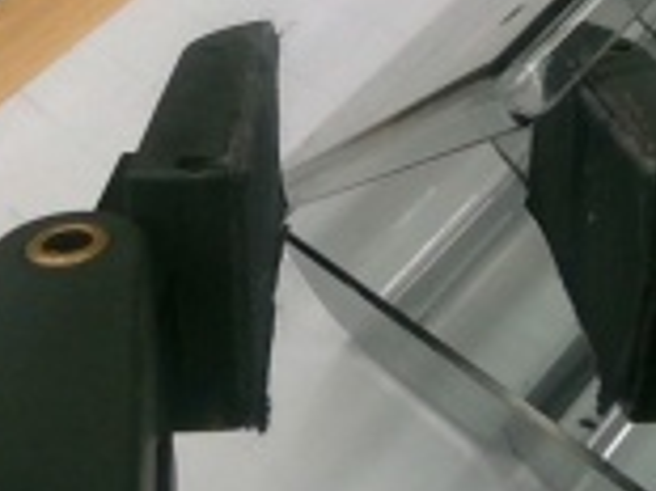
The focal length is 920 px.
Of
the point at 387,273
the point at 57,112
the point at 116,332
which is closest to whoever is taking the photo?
the point at 116,332

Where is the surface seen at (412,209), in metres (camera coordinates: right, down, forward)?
(0.023, -0.010, 0.243)

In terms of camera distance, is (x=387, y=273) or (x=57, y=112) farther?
(x=57, y=112)

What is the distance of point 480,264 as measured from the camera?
0.744 feet

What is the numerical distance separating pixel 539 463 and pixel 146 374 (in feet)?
0.424

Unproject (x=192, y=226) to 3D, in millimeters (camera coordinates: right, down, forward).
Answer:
(-12, -2, 82)

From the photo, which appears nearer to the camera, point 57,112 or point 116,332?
point 116,332

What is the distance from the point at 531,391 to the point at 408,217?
5.9 centimetres

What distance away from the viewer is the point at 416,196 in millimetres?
245

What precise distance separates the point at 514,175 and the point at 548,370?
0.055 metres

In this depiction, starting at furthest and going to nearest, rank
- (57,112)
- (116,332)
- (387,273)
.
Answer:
(57,112) > (387,273) > (116,332)

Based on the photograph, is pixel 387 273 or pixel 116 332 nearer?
pixel 116 332

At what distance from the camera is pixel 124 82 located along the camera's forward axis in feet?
1.033

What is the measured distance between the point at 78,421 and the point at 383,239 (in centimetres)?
18.3

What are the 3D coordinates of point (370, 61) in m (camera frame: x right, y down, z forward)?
(0.013, -0.057, 0.282)

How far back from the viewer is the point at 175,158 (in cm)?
8.3

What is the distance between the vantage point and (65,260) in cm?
7.6

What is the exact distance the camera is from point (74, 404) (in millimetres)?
62

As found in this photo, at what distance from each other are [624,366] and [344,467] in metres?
0.128

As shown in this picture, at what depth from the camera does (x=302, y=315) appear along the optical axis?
9.27 inches

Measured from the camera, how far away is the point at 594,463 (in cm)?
14.7

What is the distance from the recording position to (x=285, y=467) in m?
0.214
